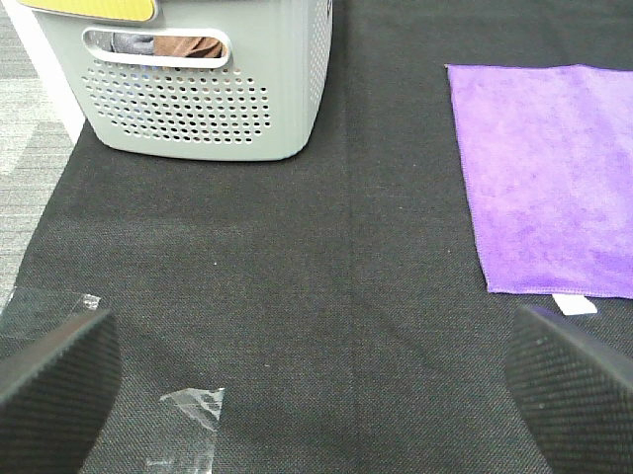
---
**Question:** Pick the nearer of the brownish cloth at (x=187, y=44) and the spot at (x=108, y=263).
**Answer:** spot at (x=108, y=263)

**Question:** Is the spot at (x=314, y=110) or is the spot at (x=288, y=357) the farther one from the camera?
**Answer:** spot at (x=314, y=110)

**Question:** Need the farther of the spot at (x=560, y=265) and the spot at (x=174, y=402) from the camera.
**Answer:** spot at (x=560, y=265)

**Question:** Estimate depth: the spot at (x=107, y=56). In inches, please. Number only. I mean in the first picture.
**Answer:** 15.8

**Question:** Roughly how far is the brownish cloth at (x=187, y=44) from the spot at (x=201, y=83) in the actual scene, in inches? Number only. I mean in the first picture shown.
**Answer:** 5.1

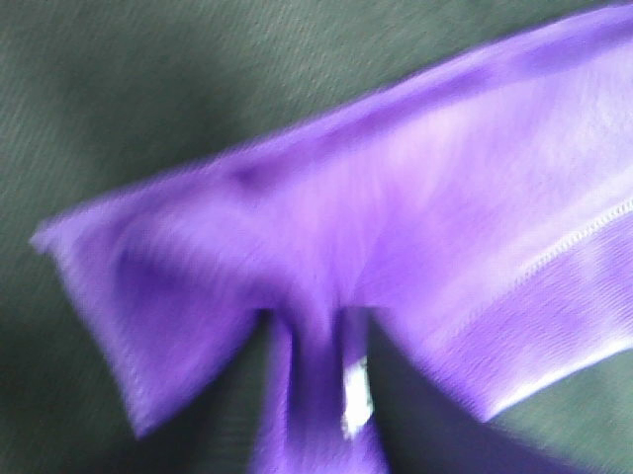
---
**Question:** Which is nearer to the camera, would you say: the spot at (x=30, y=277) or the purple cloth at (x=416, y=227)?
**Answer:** spot at (x=30, y=277)

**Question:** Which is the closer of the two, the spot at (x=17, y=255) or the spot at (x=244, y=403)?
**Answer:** spot at (x=244, y=403)

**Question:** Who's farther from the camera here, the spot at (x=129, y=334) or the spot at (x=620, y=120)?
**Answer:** spot at (x=620, y=120)

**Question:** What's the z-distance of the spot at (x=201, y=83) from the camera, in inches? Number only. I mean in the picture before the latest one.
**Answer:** 16.5

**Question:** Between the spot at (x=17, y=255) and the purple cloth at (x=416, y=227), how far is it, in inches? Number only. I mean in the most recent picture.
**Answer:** 4.9

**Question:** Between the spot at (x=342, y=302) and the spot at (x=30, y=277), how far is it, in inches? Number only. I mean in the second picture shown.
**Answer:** 3.7

